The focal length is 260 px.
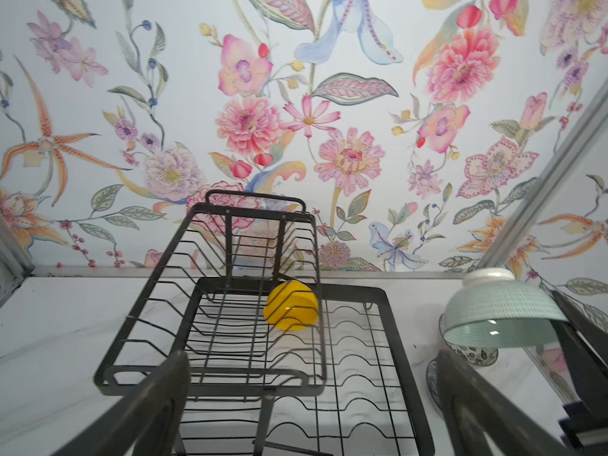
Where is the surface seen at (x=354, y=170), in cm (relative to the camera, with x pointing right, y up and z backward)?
(11.4, 12.2, -56.7)

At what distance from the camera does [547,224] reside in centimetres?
60.6

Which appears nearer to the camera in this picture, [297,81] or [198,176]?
[297,81]

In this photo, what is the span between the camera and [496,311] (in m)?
0.22

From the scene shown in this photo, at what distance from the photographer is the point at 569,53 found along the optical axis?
449 millimetres

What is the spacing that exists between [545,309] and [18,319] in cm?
81.0

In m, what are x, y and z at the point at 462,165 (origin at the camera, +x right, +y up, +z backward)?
(0.368, 0.135, -0.576)

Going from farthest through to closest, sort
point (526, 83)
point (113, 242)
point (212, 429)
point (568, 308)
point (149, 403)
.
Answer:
1. point (113, 242)
2. point (526, 83)
3. point (212, 429)
4. point (568, 308)
5. point (149, 403)

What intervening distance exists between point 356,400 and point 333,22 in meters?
0.59

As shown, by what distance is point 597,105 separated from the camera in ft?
1.61

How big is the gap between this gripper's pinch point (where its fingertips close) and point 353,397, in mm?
430

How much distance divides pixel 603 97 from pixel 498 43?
0.865ft

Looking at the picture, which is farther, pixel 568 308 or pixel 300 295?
pixel 300 295

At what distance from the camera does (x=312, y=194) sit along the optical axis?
595 mm

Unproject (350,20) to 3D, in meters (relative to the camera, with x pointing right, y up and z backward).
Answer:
(0.076, 0.314, -0.404)

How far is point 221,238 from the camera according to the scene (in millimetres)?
637

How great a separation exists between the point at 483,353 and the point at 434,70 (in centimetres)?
54.1

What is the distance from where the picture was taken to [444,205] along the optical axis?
64.2 cm

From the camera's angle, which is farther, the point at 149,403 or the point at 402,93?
the point at 402,93

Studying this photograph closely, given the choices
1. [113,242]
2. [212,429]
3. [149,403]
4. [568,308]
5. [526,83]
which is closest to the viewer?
[149,403]

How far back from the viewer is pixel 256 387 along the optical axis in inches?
9.37

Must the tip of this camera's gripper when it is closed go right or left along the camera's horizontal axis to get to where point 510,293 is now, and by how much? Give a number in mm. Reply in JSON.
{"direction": "right", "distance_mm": 188}

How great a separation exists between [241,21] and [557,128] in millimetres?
670

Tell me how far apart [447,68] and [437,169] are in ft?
0.65

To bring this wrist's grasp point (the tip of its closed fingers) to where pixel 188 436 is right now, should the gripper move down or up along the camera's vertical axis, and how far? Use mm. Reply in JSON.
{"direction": "down", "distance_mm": 246}

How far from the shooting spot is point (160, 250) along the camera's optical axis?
63.9 centimetres

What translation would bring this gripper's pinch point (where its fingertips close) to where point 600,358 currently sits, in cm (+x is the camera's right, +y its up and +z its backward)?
(22.2, -4.4, -9.2)
